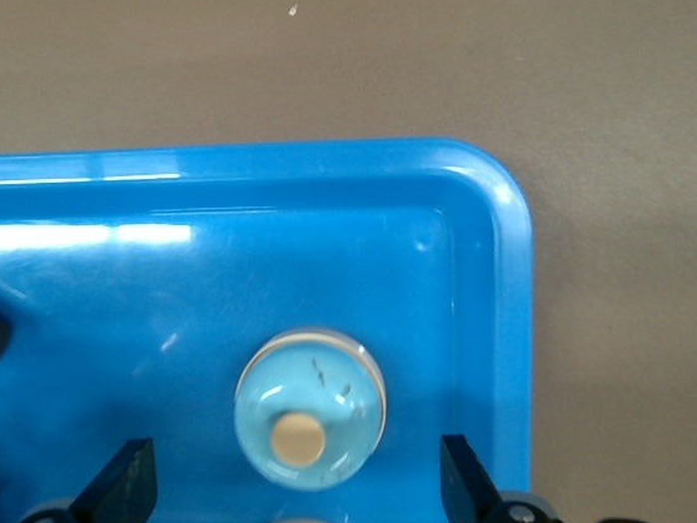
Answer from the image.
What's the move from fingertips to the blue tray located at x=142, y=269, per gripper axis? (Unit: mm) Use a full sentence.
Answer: The hand-frame displacement from the fingertips to the blue tray is 74 mm to the left, 52 mm up and 63 mm forward.
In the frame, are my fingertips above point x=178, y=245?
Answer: No.
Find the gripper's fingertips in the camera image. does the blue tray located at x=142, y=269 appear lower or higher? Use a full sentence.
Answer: The blue tray located at x=142, y=269 is higher in the camera image.
